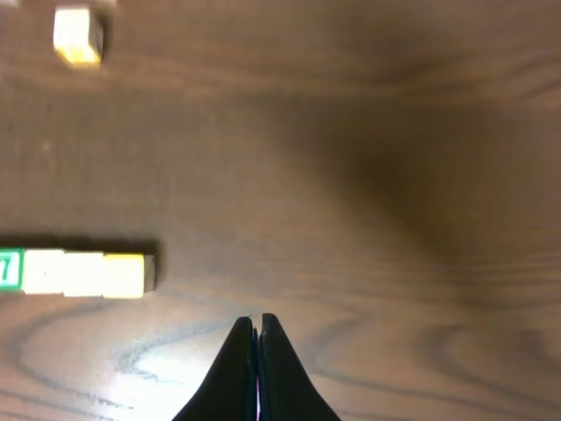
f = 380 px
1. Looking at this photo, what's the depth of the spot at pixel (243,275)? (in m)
approx. 0.30 m
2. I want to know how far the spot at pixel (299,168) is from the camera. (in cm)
approx. 32 cm
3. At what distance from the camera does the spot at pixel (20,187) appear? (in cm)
approx. 30 cm
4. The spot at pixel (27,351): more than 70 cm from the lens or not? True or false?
false
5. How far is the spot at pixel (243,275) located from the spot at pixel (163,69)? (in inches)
approx. 8 in
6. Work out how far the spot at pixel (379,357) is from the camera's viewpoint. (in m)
approx. 0.30 m
